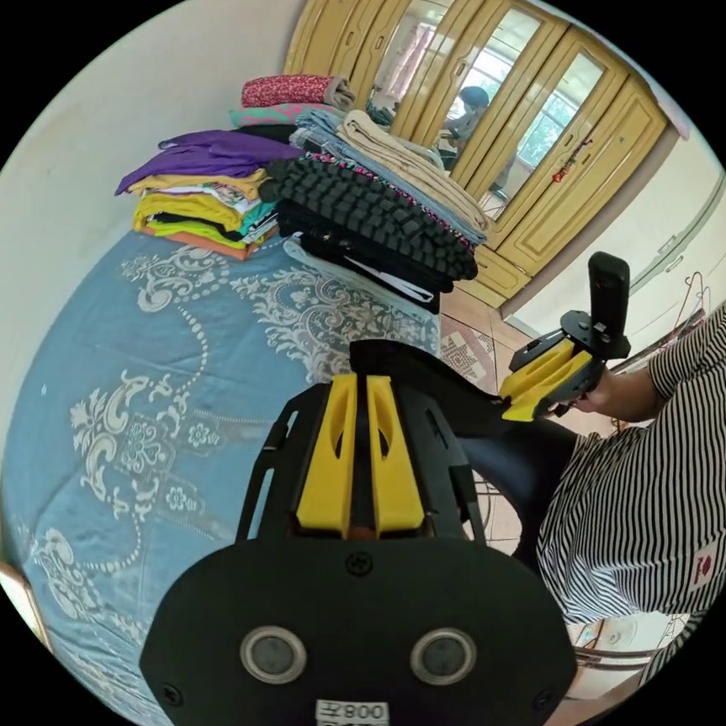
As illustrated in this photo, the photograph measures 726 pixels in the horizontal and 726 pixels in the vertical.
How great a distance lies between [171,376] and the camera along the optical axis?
0.520 m

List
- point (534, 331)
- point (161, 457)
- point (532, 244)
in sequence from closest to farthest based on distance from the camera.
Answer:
1. point (161, 457)
2. point (532, 244)
3. point (534, 331)

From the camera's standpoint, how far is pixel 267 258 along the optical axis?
0.792 m

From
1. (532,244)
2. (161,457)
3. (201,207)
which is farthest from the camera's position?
(532,244)

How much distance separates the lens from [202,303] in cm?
64.3

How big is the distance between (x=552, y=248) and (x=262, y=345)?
8.996 feet

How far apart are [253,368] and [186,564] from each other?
54.5 cm

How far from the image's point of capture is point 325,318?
0.748 m

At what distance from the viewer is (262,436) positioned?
537 mm

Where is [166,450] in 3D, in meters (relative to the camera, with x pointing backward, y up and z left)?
(-0.439, -0.205, 0.489)

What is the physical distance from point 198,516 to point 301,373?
46.3 centimetres

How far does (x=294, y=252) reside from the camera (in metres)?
0.770

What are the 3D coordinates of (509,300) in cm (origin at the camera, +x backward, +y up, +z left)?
(-245.7, 76.4, -171.7)

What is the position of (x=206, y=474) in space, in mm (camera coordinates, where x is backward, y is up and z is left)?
(-452, -258, 377)

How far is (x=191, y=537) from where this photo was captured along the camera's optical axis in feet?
1.210

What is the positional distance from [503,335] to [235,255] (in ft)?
8.504

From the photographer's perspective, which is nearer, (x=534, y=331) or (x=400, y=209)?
(x=400, y=209)

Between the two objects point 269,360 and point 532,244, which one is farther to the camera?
point 532,244

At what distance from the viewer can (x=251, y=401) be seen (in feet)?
1.859

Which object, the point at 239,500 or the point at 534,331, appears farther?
the point at 534,331

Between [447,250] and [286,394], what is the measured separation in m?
0.607

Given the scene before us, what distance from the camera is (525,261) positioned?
6.712ft

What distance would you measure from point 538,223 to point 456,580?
2.656 meters
